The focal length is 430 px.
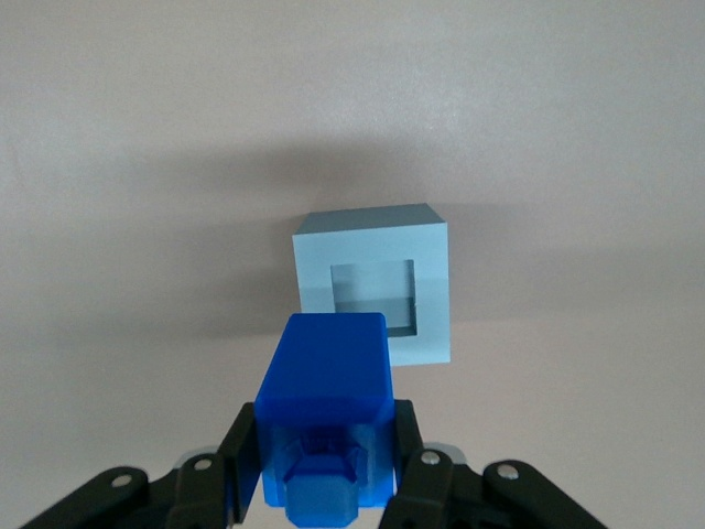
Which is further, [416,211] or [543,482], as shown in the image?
[416,211]

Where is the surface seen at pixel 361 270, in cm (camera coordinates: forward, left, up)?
(26.1, -0.3, -0.3)

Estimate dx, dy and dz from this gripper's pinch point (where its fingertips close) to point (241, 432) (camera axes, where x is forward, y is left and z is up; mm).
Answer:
(-33, 24, 5)

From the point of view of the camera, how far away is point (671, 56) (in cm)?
28.9

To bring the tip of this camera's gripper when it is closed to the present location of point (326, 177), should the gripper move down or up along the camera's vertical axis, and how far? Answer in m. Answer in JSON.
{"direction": "up", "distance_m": 0.118}

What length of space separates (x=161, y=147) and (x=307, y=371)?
237 mm

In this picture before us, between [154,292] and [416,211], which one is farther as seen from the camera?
[154,292]

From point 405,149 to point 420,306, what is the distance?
0.12m

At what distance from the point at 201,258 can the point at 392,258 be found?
0.17m

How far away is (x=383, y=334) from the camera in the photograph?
186 millimetres

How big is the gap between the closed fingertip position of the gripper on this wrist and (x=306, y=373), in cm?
1.7

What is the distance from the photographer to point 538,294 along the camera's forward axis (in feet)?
1.11

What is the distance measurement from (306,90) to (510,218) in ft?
0.58

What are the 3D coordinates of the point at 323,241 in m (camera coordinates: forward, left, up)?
(0.248, 0.020, 0.014)

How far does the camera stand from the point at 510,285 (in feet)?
1.10

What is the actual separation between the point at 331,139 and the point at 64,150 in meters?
0.20

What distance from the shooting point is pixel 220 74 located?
29.6 cm

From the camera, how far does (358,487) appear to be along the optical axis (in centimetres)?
13.9

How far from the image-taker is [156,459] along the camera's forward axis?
0.39 metres

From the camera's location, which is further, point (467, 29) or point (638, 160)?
point (638, 160)

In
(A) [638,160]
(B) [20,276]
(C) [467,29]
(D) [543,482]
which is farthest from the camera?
(B) [20,276]

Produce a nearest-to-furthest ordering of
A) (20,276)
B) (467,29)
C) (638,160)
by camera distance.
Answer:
(467,29), (638,160), (20,276)

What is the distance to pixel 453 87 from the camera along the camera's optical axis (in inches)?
11.68

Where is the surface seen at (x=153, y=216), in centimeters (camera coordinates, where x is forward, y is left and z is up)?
(32.5, 15.7, 3.7)

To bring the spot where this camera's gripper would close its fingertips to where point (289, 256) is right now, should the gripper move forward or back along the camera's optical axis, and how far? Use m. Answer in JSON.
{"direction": "forward", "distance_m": 0.178}

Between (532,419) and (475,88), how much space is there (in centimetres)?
27.9

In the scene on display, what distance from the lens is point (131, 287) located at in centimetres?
34.2
